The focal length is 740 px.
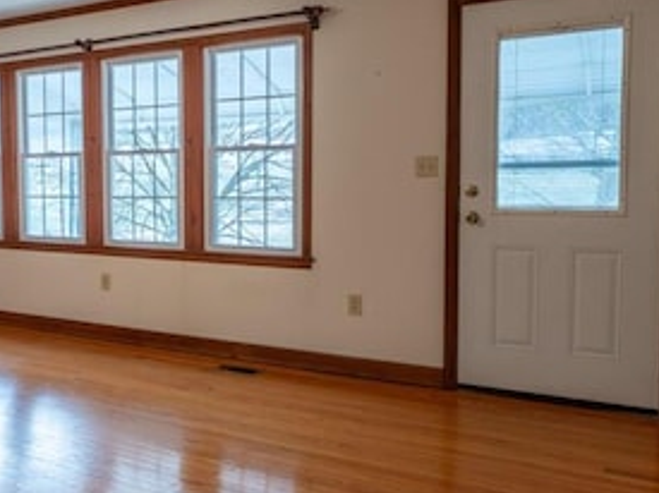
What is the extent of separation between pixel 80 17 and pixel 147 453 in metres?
3.35

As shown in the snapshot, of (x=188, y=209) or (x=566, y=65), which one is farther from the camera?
(x=188, y=209)

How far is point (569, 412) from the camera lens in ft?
13.2

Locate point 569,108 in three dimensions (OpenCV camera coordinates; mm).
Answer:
(1146, -692, 4015)

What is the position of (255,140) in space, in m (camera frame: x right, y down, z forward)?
(-0.48, -0.68, 4.69)

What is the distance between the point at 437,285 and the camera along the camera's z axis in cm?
430

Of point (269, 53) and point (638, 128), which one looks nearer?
point (638, 128)

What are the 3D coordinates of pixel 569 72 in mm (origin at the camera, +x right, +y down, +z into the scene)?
(1144, -869, 4003)

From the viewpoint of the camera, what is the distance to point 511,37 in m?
4.07

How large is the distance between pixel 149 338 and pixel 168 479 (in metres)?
2.30

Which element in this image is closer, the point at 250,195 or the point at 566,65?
the point at 566,65

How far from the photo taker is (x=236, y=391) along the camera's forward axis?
407cm

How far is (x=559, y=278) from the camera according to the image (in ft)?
13.4

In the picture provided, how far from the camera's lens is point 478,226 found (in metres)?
4.21

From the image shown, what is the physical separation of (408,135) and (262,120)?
94 centimetres

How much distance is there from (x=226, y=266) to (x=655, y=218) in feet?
7.70

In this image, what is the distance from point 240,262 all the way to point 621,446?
7.44ft

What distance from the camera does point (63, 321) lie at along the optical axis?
5.31 metres

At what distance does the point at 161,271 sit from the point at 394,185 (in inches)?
66.6

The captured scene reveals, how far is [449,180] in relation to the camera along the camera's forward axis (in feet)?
13.8

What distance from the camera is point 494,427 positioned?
3.73 m
